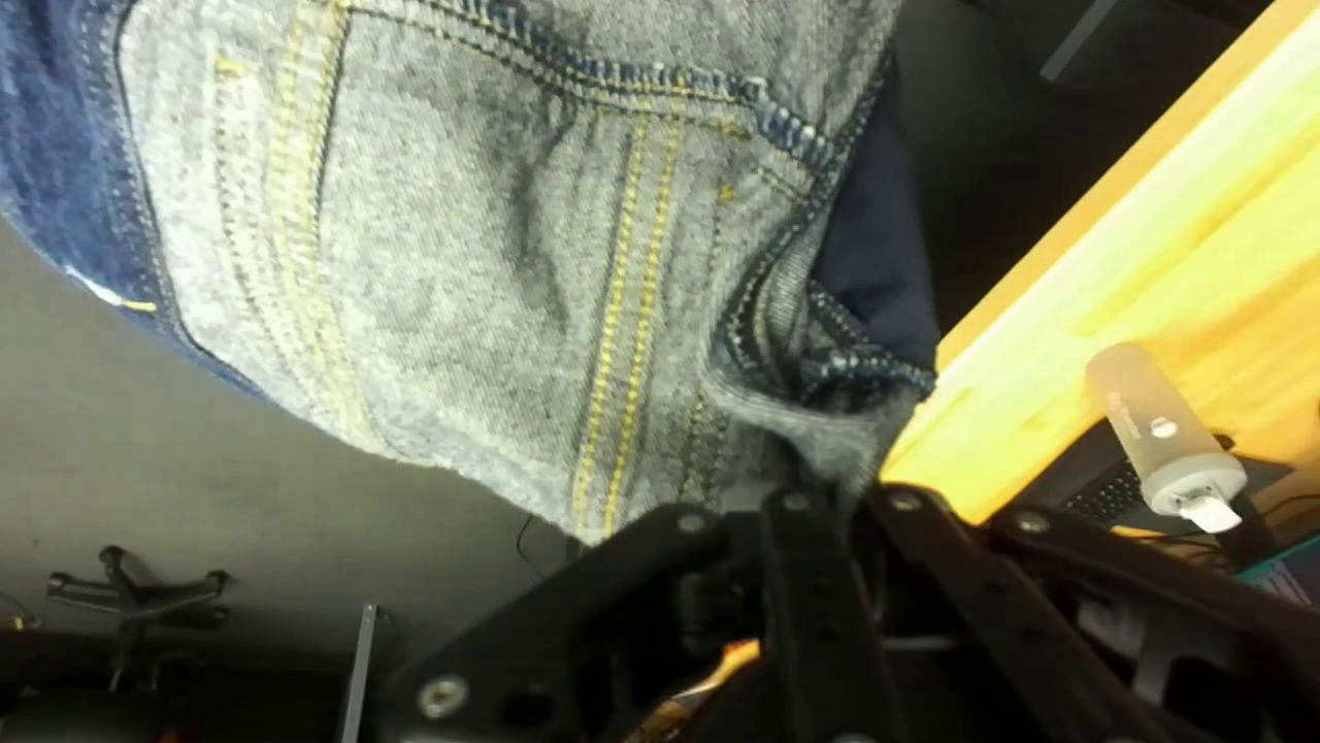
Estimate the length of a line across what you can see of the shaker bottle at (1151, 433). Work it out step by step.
True size ≈ 22.4 cm
Edges: (1091, 360), (1230, 529)
Size in the image = √((1230 − 1091)² + (529 − 360)²) = 219 px
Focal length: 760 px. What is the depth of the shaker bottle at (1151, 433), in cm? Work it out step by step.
Depth = focal length × true size ÷ size in the image = 760 × 22.4 ÷ 219 = 77.7 cm
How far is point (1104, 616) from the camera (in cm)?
11.0
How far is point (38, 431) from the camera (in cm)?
218.8
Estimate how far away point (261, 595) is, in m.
3.126
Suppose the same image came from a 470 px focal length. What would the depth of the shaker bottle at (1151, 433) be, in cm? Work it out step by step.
Depth = focal length × true size ÷ size in the image = 470 × 22.4 ÷ 219 = 48.1 cm
